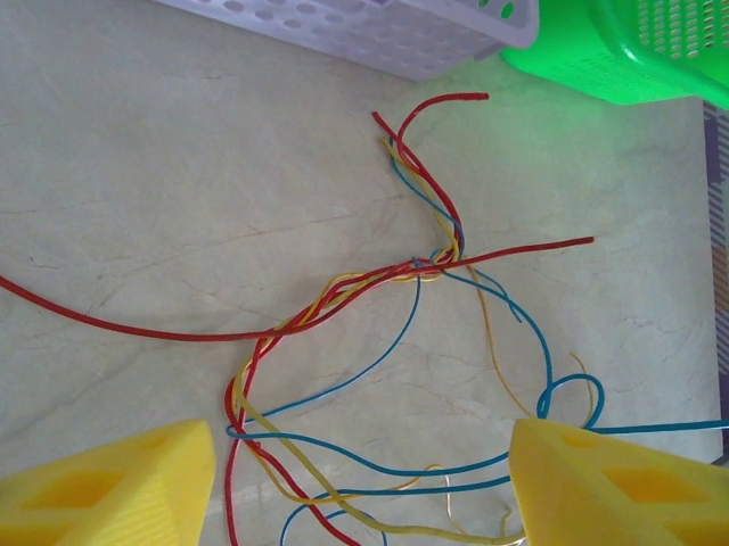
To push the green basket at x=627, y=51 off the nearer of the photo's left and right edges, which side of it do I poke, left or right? Left.
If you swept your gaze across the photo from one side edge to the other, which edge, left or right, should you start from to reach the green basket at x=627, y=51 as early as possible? Right.
